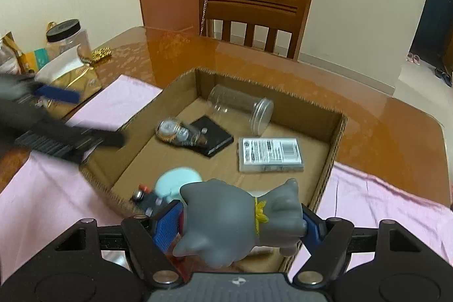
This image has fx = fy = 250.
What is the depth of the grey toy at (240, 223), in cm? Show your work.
Real size ≈ 6.0 cm
Opposite edges: (182, 224), (305, 223)
Apparent size = √((305 − 182)² + (224 − 223)²) = 123 px
Depth = focal length × real size / apparent size = 250 × 6.0 / 123 = 12.2 cm
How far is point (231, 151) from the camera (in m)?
0.34
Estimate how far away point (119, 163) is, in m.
0.30
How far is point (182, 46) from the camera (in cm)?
59.0
